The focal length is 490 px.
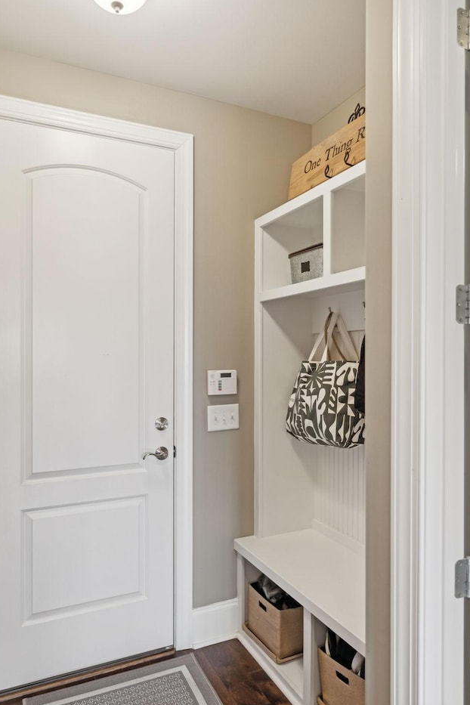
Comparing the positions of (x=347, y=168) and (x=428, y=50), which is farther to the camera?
(x=347, y=168)

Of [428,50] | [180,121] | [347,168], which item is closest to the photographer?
[428,50]

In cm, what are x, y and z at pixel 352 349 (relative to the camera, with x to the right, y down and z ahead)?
(50, -1, 208)

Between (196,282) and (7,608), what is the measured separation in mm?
1529

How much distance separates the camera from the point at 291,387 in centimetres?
240

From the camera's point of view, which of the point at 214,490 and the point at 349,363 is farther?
the point at 214,490

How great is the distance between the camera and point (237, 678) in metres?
1.96

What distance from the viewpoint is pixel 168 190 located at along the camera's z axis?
2190 mm

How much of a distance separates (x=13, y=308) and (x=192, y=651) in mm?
1648

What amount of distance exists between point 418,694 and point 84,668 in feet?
4.99

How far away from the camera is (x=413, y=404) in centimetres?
103

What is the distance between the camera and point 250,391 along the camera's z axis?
2.37m

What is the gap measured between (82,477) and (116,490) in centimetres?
16

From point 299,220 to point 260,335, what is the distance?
0.57 metres

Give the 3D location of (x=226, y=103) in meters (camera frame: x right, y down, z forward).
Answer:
(-0.04, -1.17, 2.31)

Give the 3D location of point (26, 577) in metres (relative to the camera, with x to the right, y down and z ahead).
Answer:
(-0.83, 0.89, 1.93)

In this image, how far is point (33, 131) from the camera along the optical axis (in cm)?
195

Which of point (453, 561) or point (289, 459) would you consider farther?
point (289, 459)

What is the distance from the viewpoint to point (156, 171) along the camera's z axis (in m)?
2.17

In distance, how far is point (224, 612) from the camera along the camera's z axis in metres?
2.26

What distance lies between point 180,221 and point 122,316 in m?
0.50

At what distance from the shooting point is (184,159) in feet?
7.21

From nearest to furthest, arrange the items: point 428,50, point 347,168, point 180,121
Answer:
point 428,50
point 347,168
point 180,121
